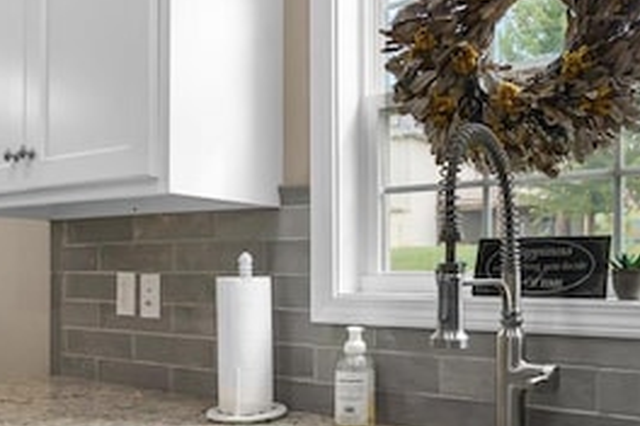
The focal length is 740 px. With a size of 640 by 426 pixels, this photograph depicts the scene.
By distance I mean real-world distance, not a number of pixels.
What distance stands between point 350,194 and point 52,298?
1180 mm

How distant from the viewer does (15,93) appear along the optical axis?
193cm

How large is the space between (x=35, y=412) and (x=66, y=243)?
74cm

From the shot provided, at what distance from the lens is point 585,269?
4.29ft

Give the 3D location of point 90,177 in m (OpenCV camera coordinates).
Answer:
(-0.48, -0.07, 1.70)

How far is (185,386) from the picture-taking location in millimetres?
1977

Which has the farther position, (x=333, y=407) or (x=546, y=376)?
(x=333, y=407)

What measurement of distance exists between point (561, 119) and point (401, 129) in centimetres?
47

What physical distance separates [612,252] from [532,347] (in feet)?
0.80

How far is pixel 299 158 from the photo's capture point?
1781mm

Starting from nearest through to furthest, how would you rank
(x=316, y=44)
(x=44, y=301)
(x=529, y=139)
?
(x=529, y=139), (x=316, y=44), (x=44, y=301)

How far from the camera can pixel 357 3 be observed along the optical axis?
179 centimetres

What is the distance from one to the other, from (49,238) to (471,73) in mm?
1546

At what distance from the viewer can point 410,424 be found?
1.50 m

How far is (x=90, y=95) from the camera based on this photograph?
174cm

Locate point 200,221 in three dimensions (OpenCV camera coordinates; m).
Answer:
(-0.30, 0.03, 1.99)

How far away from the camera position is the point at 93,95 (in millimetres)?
1731

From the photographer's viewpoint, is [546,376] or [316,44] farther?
[316,44]

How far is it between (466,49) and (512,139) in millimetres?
207

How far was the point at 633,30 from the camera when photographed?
1.28 meters

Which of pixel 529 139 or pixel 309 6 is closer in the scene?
pixel 529 139

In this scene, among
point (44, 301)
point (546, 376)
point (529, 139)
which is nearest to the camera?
point (546, 376)

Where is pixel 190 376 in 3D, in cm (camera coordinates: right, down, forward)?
(-33, 43, 197)
